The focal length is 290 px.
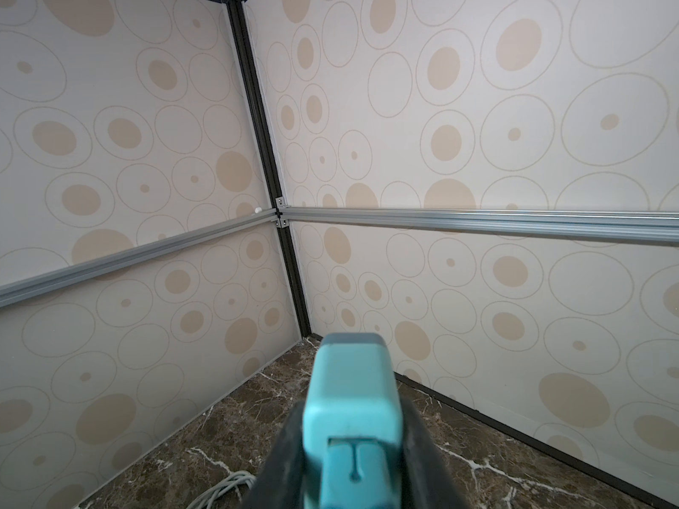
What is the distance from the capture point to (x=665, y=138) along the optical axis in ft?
1.064

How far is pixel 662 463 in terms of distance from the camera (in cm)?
43.3

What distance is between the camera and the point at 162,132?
69.5 cm

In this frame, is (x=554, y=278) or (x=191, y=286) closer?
(x=554, y=278)

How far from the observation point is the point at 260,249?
2.994 feet

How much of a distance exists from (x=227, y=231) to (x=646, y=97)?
84.2 centimetres

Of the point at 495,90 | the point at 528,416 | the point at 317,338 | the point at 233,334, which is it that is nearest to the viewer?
the point at 495,90

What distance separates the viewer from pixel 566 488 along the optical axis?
18.35 inches

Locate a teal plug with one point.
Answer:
(351,395)

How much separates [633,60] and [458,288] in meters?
0.406

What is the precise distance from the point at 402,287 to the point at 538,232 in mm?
331

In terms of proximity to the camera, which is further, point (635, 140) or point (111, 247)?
point (111, 247)

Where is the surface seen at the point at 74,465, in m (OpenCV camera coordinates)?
(-0.574, 0.429, 0.653)

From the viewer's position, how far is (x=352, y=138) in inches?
25.64

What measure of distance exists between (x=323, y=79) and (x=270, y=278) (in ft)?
1.875

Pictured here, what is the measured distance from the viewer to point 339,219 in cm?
73.8

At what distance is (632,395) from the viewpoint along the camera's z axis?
43.7 cm

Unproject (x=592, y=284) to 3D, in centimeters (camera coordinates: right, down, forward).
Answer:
(39.6, 4.4, 42.6)
